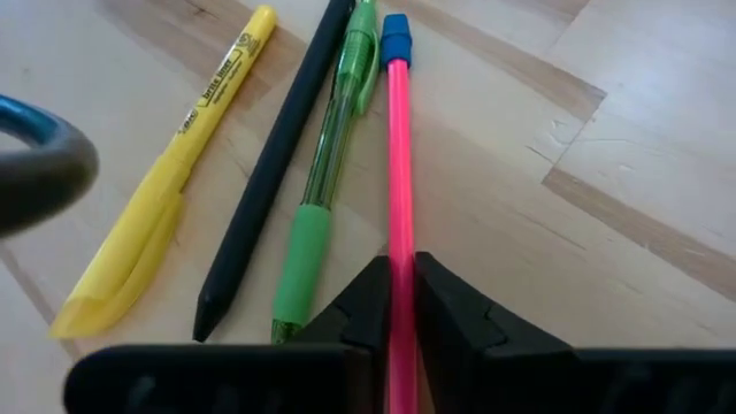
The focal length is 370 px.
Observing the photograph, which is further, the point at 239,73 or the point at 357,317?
the point at 239,73

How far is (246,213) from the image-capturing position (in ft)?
0.387

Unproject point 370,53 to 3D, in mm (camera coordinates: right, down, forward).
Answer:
(0, -55, 129)

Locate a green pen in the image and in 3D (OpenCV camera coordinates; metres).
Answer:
(328, 173), at (-0.013, -0.012, 0.117)

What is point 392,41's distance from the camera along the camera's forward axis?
0.123 m

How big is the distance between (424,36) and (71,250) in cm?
14.7

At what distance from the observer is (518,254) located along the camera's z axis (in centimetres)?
10.3

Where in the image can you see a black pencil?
(270, 183)

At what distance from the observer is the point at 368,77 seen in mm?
125

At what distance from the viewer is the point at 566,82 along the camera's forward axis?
0.115 meters

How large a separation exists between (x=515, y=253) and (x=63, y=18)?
21.4cm

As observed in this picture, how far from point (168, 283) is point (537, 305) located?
0.115 metres

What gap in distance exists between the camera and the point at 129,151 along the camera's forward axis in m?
0.143

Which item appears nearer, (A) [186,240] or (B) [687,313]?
(B) [687,313]

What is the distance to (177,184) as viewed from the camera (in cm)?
12.9

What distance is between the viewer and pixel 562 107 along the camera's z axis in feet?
0.371

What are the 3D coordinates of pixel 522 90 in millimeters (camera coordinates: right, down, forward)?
(48, -38, 117)

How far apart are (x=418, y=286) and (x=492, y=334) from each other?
0.033m

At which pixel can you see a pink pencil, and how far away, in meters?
[396, 173], 0.114 meters

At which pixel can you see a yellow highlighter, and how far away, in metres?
[173,197], 0.128 metres
